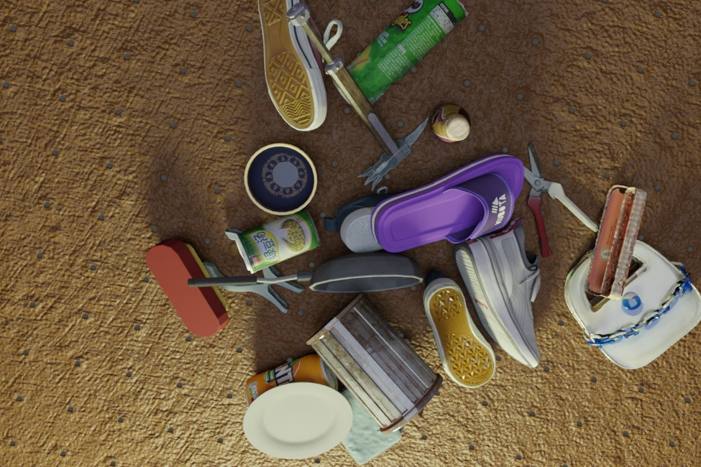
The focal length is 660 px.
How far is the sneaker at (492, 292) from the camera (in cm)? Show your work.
Edges: (481, 236), (536, 366)
Real size parallel to the image plane ≈ 23.4 cm
Apparent size = √((536 − 481)² + (366 − 236)²) = 141 px
Depth = focal length × real size ÷ apparent size = 660 × 23.4 ÷ 141 = 109.5 cm
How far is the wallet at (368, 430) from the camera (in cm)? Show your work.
Edges: (341, 391), (401, 437)
Real size parallel to the image plane ≈ 13.2 cm
Apparent size = √((401 − 341)² + (437 − 391)²) = 76 px
Depth = focal length × real size ÷ apparent size = 660 × 13.2 ÷ 76 = 114.6 cm
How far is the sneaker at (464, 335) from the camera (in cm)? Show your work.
Edges: (427, 273), (482, 385)
Real size parallel to the image plane ≈ 20.9 cm
Apparent size = √((482 − 427)² + (385 − 273)²) = 125 px
Depth = focal length × real size ÷ apparent size = 660 × 20.9 ÷ 125 = 110.4 cm
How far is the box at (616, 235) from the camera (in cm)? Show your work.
Edges: (630, 186), (603, 297)
Real size parallel to the image plane ≈ 18.4 cm
Apparent size = √((630 − 603)² + (297 − 186)²) = 114 px
Depth = focal length × real size ÷ apparent size = 660 × 18.4 ÷ 114 = 106.5 cm
